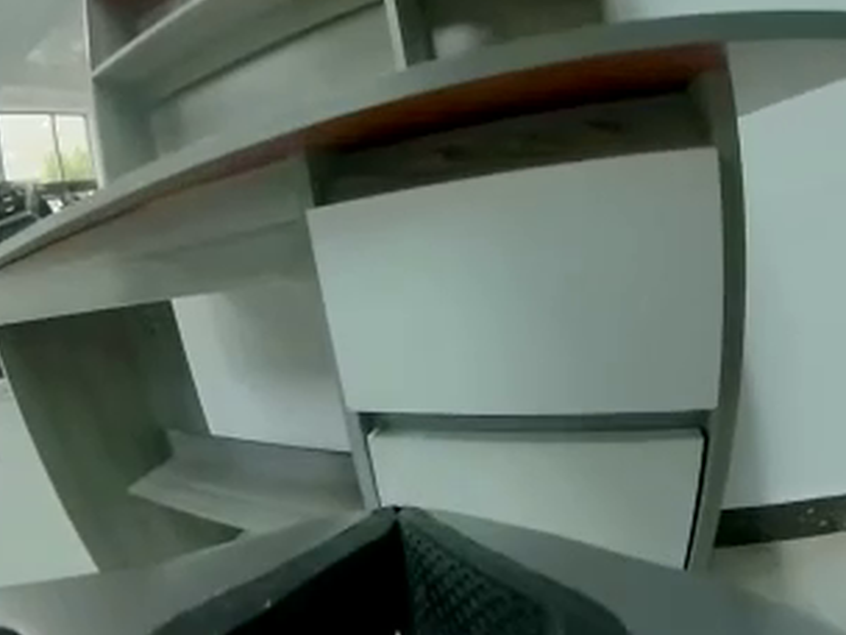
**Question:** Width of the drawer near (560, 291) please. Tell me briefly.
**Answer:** Roughly 11.9 centimetres.

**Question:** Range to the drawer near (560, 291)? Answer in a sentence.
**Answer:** Its depth is about 18.7 centimetres.

